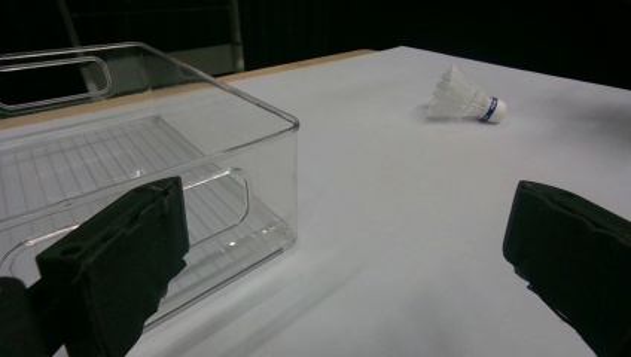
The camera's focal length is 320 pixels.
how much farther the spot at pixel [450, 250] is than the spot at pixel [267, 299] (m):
0.033
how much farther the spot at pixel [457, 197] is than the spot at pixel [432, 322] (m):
0.087
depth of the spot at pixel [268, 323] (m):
0.154
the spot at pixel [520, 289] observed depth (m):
0.174
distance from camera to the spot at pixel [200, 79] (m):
0.226
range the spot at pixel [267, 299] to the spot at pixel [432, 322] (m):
0.082
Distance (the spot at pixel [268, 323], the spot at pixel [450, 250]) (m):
0.116
